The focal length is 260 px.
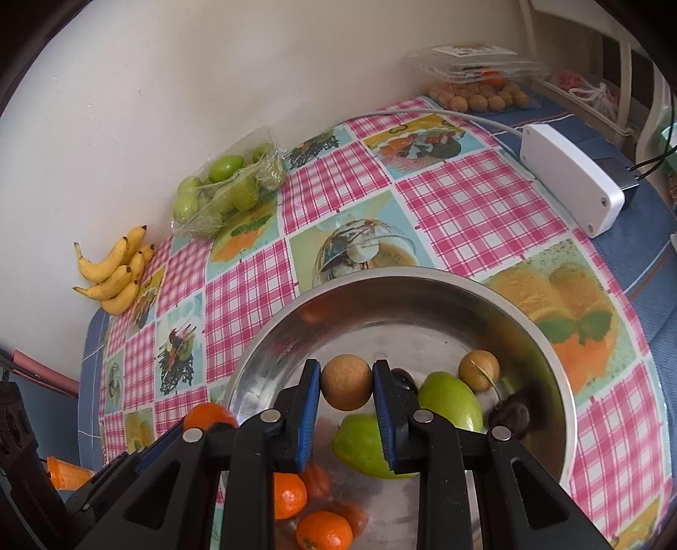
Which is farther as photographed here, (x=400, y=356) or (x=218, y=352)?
(x=218, y=352)

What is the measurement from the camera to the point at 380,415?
9.2cm

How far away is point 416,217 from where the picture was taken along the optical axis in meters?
0.216

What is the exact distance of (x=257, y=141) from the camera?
332mm

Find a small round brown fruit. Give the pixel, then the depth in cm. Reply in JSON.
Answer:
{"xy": [346, 382], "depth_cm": 11.3}

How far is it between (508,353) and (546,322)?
4.4cm

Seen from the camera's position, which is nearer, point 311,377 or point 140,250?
point 311,377

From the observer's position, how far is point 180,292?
31.4 centimetres

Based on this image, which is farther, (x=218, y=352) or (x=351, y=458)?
(x=218, y=352)

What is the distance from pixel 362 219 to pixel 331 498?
0.238 metres

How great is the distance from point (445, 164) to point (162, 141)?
0.427m

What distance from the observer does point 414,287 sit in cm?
16.4

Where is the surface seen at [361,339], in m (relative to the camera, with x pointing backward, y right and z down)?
(-0.188, 0.013, 0.030)

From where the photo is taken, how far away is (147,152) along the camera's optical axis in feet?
0.961

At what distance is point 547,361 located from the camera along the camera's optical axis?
0.106 metres

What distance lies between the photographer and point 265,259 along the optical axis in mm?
266

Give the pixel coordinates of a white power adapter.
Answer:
(571, 178)

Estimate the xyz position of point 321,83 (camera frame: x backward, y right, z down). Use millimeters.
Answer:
(-291, -32, -323)

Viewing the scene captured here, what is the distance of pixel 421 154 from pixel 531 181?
12.2 cm
